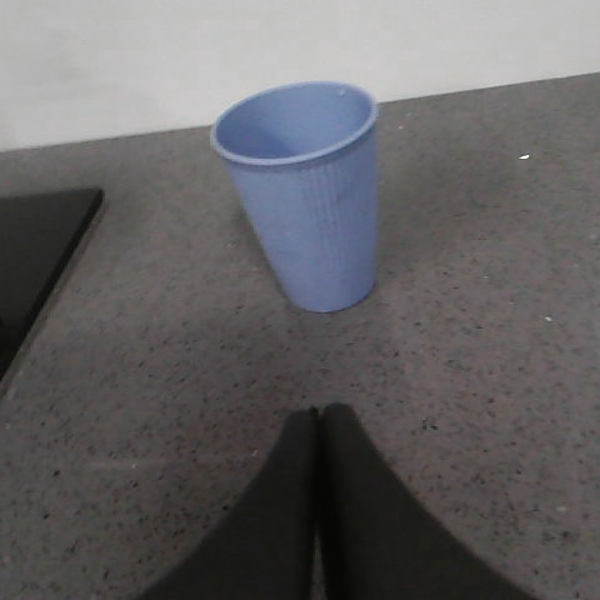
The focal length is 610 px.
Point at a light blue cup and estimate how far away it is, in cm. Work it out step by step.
Position in the image: (295, 143)
Endpoints: (294, 84), (294, 303)
Size in the image = 303 − 84 = 219 px
Real size ≈ 12.2 cm
Depth = focal length × real size ÷ size in the image = 610 × 12.2 ÷ 219 = 34.0 cm
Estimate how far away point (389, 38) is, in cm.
51.5
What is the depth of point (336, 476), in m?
0.088
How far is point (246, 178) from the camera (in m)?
0.287
